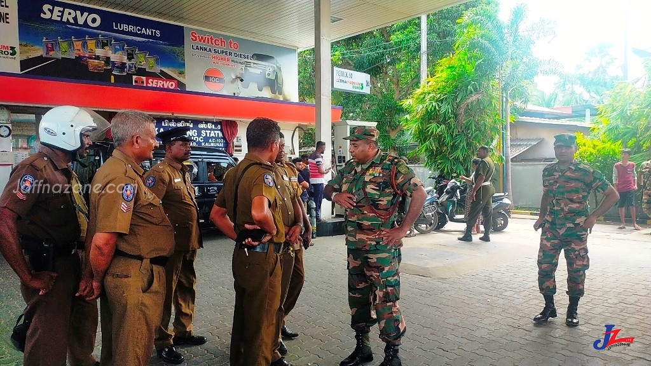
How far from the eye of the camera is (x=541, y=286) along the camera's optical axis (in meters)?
4.39

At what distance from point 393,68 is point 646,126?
38.0ft

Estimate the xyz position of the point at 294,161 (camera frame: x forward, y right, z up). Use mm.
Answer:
(8500, -614, 428)

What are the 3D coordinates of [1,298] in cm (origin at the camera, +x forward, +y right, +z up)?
(522, -388, -139)

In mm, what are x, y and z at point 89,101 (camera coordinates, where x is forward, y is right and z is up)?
(9609, -5197, 1803)

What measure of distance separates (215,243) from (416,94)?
877cm

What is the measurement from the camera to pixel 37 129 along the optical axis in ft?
33.0

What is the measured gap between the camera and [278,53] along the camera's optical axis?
553 inches

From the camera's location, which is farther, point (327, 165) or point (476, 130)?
point (476, 130)

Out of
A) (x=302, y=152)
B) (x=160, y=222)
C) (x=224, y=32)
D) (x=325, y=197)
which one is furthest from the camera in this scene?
(x=302, y=152)

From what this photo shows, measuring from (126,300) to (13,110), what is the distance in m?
9.48

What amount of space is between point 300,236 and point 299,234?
0.89 ft

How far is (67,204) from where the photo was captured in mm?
2844

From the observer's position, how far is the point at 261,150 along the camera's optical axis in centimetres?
299

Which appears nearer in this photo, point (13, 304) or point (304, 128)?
point (13, 304)

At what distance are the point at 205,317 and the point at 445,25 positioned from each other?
60.4ft

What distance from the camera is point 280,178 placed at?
3176 mm

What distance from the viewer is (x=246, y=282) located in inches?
113

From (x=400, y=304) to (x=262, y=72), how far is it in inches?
409

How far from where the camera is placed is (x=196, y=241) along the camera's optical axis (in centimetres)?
384

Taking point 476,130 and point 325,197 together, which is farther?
point 476,130

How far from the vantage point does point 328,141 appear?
34.2 ft

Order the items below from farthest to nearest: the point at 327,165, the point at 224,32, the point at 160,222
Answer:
1. the point at 224,32
2. the point at 327,165
3. the point at 160,222
